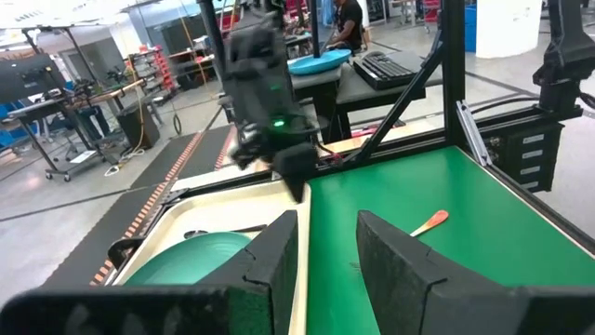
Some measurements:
Operator: Taking the point at 244,180 as the closer one, how much farther is the point at 42,69?
(A) 587.4cm
(B) 333.2cm
Robot: B
Operator: For the point at 416,129 and the point at 249,114, which is farther from the camera?
(A) the point at 416,129
(B) the point at 249,114
Robot: A
Operator: From the camera, how far is the point at 488,16?
(A) 422.1cm
(B) 801.5cm
Robot: A
